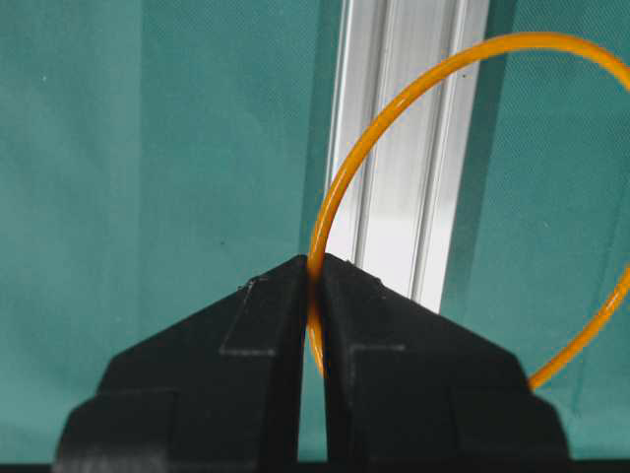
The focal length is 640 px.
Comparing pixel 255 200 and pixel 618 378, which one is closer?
pixel 255 200

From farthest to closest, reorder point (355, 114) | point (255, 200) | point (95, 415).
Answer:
1. point (255, 200)
2. point (355, 114)
3. point (95, 415)

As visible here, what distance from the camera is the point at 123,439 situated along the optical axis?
6.6cm

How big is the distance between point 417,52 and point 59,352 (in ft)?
0.79

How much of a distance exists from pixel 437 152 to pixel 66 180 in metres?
0.18

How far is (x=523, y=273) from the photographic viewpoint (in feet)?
1.15

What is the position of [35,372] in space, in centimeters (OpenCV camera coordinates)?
(-15.0, 6.9, 34.9)

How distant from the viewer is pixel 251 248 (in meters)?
0.33

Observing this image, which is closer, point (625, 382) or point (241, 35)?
point (241, 35)

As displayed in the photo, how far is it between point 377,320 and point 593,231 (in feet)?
0.95

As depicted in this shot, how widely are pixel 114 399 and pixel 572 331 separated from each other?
0.34 meters

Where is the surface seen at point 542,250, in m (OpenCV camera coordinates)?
(0.126, 0.003, 0.348)

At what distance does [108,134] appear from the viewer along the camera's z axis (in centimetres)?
30.5

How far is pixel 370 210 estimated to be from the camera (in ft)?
0.98

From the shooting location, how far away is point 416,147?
0.950 ft

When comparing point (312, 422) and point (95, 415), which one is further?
point (312, 422)

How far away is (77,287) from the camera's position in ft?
1.09

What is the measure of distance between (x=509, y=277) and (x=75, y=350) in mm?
240

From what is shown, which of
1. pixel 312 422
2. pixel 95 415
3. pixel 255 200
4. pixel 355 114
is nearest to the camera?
pixel 95 415

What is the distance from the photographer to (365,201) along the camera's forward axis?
298 mm

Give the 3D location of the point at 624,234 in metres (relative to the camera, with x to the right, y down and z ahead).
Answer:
(0.171, -0.007, 0.347)

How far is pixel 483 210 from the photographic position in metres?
0.34

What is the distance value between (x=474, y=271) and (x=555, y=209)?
53 mm
